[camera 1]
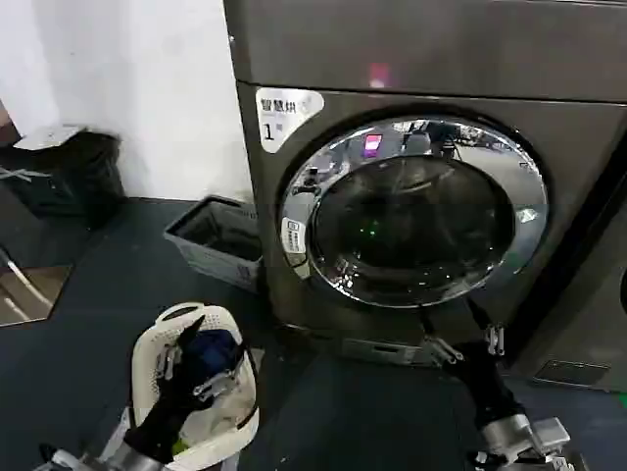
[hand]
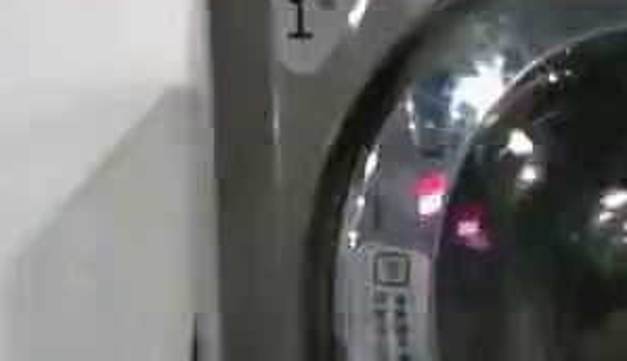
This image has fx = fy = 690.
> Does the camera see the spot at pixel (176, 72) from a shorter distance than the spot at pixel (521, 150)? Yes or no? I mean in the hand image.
No.
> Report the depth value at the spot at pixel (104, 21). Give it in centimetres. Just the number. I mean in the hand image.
129.7
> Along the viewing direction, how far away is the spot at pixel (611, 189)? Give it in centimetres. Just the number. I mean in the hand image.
58.4
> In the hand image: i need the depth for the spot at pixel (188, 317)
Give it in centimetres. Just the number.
120.3
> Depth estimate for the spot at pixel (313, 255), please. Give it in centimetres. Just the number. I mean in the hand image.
50.6
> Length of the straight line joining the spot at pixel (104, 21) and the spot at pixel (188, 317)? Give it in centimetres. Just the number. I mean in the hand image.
55.0
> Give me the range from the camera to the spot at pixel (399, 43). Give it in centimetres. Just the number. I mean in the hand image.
53.9
